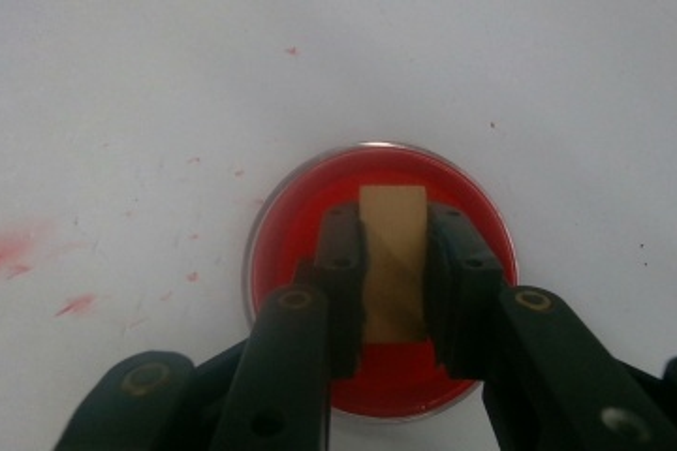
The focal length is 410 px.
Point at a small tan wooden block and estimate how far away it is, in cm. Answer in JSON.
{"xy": [392, 203], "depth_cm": 9.6}
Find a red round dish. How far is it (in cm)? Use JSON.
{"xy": [399, 389], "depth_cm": 11.2}
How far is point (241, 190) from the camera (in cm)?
13.0
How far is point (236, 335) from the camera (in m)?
0.123
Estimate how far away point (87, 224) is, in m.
0.122
